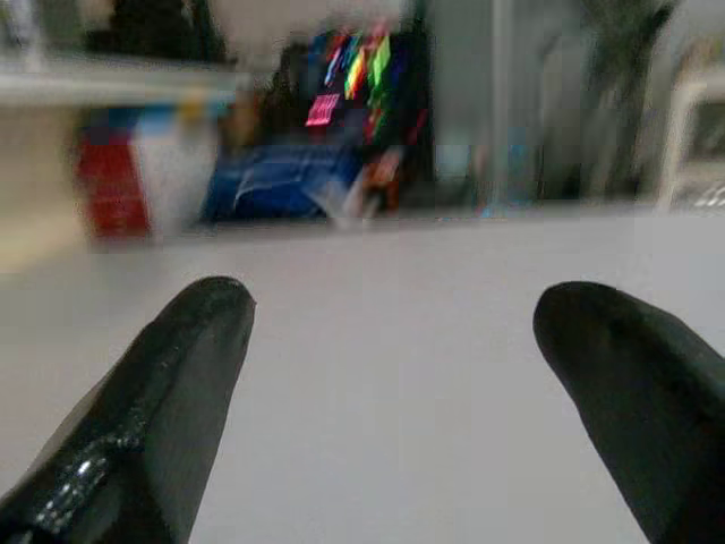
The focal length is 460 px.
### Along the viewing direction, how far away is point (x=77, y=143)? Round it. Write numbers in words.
eighty-nine centimetres

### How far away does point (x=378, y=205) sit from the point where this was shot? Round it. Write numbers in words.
ninety centimetres

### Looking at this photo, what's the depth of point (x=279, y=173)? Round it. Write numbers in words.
eighty-eight centimetres

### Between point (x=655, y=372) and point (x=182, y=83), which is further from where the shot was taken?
point (x=182, y=83)

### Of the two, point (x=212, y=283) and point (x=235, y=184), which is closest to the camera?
point (x=212, y=283)

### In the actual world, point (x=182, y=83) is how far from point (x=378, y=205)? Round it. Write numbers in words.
forty-seven centimetres

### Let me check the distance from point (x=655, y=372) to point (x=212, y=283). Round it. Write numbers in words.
eight centimetres

